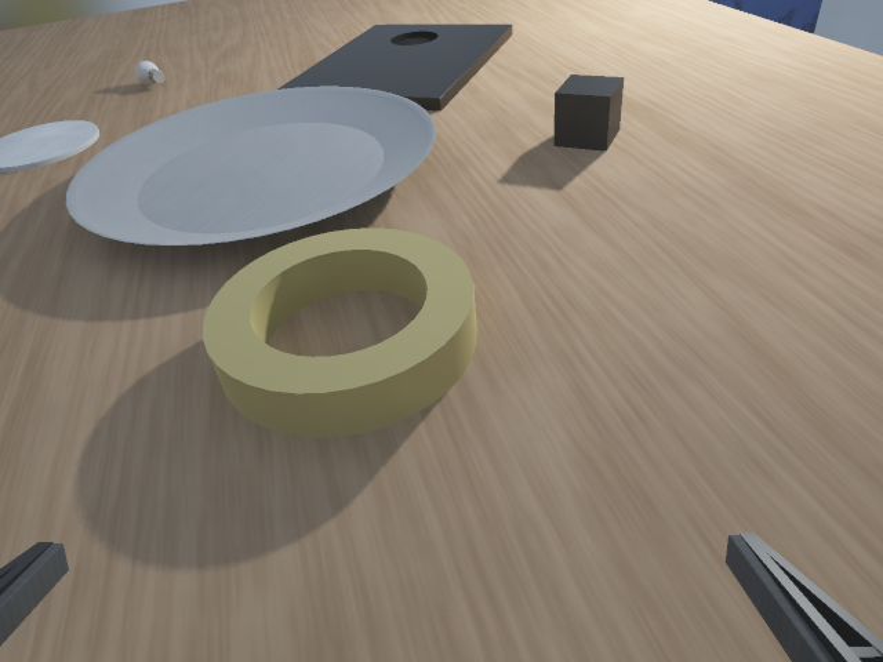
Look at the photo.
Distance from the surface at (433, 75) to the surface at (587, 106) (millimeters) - 181 mm
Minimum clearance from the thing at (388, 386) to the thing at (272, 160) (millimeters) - 21 mm
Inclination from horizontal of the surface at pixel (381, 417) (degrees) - 90°
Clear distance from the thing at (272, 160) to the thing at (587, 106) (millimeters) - 78 mm
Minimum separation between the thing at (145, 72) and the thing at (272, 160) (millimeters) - 146 mm
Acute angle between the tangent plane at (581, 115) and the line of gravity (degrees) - 0°
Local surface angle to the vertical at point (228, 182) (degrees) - 90°
